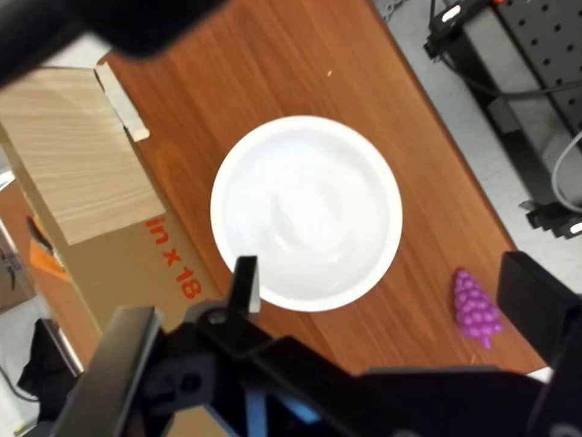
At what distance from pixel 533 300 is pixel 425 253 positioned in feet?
1.30

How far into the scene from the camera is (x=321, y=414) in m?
0.07

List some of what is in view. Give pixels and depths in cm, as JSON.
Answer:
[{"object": "bowl", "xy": [310, 301], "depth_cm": 51.7}]

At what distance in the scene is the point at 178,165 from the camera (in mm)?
603

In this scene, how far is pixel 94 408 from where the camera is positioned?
0.275ft

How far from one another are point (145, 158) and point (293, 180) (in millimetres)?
220

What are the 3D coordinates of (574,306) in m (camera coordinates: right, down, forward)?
(0.079, 0.024, 0.121)

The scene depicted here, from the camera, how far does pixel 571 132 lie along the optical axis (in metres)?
0.50

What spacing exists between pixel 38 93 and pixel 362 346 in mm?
496

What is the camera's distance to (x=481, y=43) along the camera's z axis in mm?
531

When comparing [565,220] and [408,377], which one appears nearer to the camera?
[408,377]

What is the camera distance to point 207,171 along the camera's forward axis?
1.938ft

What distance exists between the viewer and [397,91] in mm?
520

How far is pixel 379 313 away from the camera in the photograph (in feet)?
1.79

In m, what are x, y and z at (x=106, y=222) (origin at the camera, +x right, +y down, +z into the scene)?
(-0.221, 0.005, 0.541)

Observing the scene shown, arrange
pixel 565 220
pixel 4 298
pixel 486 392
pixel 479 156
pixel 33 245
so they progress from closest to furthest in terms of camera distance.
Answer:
pixel 486 392
pixel 565 220
pixel 33 245
pixel 479 156
pixel 4 298

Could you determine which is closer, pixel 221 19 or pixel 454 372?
pixel 454 372
